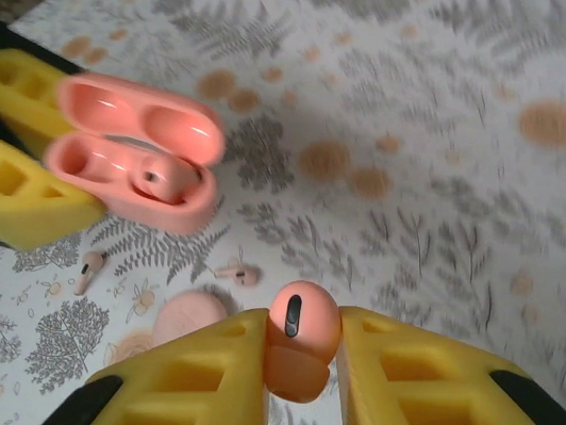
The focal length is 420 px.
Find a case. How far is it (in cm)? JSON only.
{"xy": [117, 115], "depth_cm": 14.5}
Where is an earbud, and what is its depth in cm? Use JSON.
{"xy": [94, 260], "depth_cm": 31.2}
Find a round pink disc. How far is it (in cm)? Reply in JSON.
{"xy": [193, 310], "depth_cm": 26.4}
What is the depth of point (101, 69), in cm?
46.1
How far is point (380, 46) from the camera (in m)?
0.391
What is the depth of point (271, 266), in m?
0.292
